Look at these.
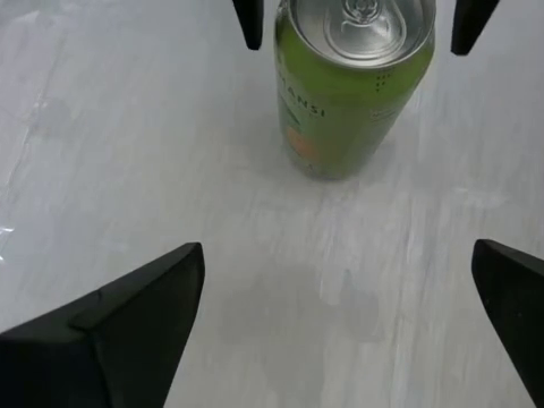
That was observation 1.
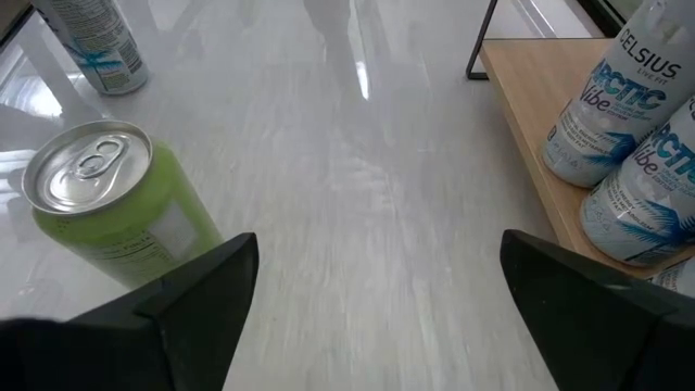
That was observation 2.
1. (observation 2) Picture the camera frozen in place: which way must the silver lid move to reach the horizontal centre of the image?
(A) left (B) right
(B) right
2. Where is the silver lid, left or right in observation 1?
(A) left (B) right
(B) right
